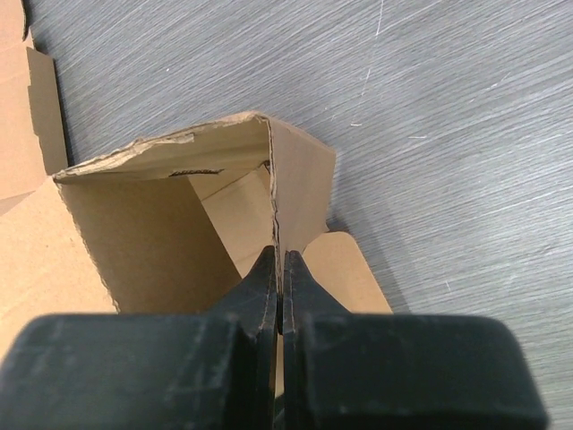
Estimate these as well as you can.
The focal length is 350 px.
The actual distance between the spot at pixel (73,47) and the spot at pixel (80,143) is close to 9.6cm.
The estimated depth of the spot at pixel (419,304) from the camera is 27.3cm.
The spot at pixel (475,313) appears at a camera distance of 26.0cm.
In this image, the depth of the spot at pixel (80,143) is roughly 36.4cm.
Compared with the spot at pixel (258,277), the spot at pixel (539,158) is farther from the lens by 13.0cm.
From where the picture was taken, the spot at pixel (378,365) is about 3.2cm away.
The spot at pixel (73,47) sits 35.3cm from the camera.
